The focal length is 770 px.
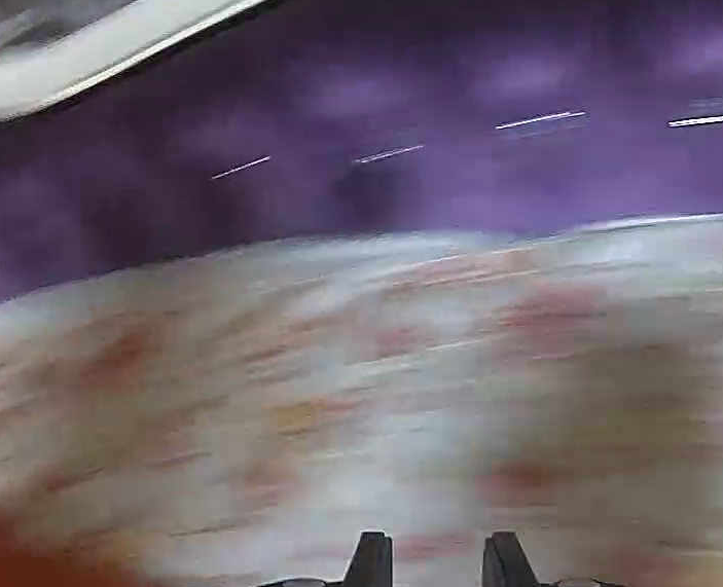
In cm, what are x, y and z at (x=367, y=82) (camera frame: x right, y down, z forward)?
(0.2, -11.6, 41.1)

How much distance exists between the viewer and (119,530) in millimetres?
341

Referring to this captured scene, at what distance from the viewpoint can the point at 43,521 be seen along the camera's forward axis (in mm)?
365

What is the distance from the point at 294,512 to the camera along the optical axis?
31.5 cm

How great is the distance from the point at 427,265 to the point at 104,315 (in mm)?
225

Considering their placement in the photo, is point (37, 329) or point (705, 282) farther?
point (37, 329)

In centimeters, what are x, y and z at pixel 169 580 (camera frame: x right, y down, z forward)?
(-8.5, 12.1, 30.7)

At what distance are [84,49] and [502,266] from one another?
32.8cm

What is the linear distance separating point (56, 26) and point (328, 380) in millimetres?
415

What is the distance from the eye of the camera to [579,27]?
35.8 cm

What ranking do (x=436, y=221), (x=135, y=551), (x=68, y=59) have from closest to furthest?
(x=135, y=551) → (x=436, y=221) → (x=68, y=59)

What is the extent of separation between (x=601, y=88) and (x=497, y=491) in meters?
0.213

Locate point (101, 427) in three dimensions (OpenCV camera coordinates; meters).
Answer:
(-0.147, 0.072, 0.409)

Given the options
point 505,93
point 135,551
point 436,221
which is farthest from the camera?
point 436,221

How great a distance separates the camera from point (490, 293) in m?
0.383

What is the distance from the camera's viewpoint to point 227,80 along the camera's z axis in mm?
444

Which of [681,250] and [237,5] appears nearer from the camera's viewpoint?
[681,250]

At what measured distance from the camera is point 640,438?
282mm

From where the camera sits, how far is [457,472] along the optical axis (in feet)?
0.991

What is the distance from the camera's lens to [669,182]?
1.255ft

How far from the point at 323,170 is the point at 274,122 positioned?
0.041m

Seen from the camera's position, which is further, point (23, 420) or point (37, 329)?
point (37, 329)

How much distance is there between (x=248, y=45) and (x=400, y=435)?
0.816ft
